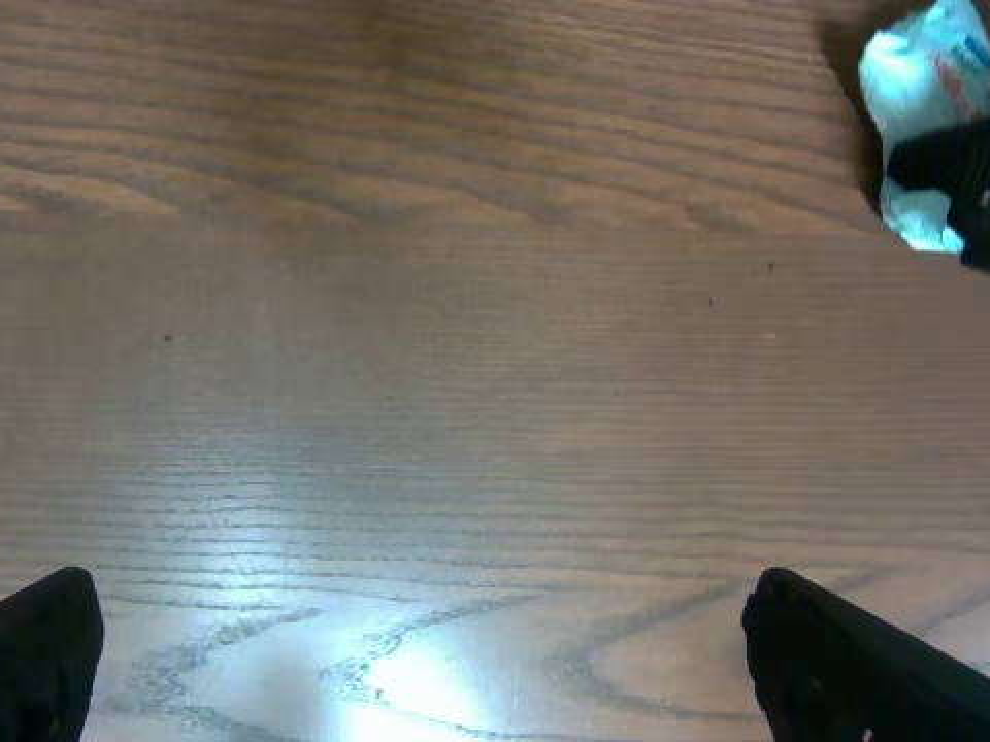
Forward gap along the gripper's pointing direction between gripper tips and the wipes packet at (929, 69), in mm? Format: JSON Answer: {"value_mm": 267}
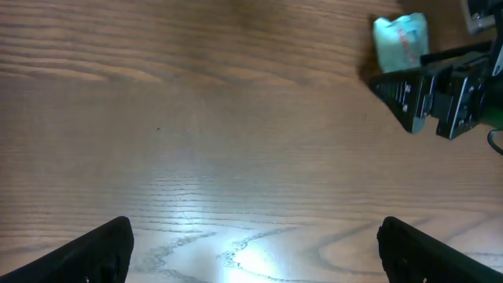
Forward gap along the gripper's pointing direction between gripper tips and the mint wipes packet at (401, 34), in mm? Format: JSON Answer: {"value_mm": 270}
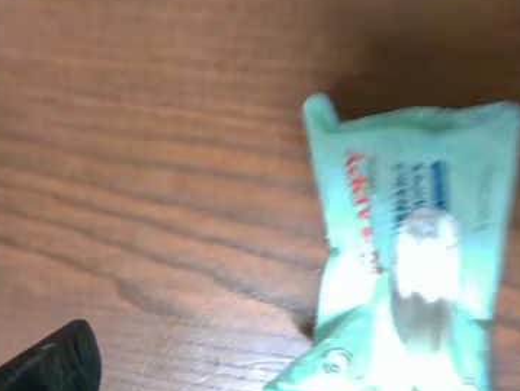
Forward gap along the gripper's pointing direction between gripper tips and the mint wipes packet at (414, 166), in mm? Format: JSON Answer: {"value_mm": 69}
